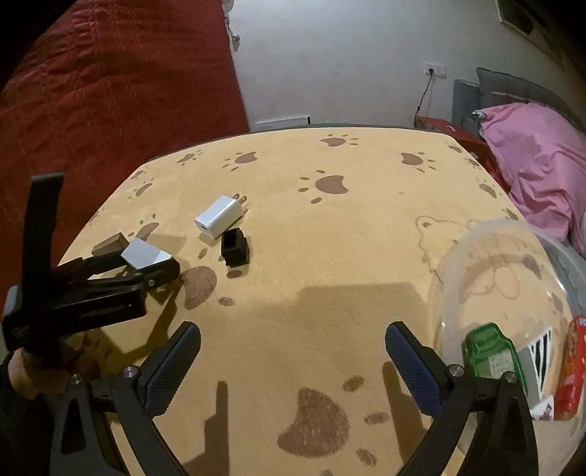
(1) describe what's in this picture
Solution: Black gripper fingers reach over a paw-print table with a few small white, black and brown objects, a clear container of items on the right, and another black gripper on the left.
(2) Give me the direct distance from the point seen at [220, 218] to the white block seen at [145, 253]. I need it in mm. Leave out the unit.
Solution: 86
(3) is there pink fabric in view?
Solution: Yes, there is pink fabric at the right side of the photo.
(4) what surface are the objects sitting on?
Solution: A tan tabletop with brown paw prints
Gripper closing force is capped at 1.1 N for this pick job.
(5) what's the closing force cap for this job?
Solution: The closing force is capped at 1.1 N.
